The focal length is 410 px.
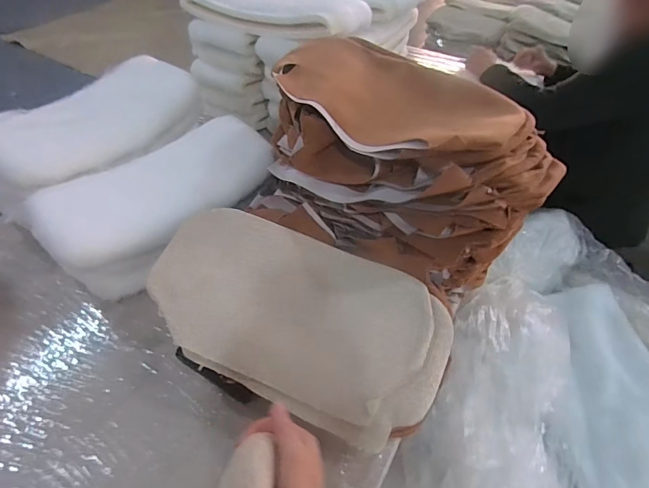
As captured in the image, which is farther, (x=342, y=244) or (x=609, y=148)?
(x=609, y=148)

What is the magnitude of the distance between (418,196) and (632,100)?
0.826m

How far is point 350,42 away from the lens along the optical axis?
0.819m

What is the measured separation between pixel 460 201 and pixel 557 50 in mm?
1840

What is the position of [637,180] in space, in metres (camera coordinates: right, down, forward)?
(0.843, -0.171, 1.096)

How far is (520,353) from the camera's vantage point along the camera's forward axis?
0.738m

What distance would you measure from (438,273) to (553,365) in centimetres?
29.6

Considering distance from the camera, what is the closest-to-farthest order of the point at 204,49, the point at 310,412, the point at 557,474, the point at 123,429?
the point at 310,412 → the point at 123,429 → the point at 557,474 → the point at 204,49

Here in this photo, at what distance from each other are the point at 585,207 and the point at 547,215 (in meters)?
0.191

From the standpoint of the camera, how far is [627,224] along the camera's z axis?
3.751ft

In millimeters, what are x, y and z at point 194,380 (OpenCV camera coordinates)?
(-220, 232, 691)

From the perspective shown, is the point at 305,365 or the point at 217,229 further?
the point at 217,229

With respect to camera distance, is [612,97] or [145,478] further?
[612,97]

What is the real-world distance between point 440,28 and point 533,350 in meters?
2.202

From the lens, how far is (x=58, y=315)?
2.577 feet

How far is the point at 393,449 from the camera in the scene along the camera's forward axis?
0.643 meters

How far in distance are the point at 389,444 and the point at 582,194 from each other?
0.962 metres

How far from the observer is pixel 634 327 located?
3.342ft

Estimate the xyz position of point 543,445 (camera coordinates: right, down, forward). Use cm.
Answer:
(39.6, 36.3, 73.5)

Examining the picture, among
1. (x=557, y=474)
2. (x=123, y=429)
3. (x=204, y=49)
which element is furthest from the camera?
(x=204, y=49)

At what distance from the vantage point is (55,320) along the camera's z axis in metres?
0.783

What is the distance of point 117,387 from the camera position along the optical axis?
688mm

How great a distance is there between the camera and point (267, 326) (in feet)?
2.131
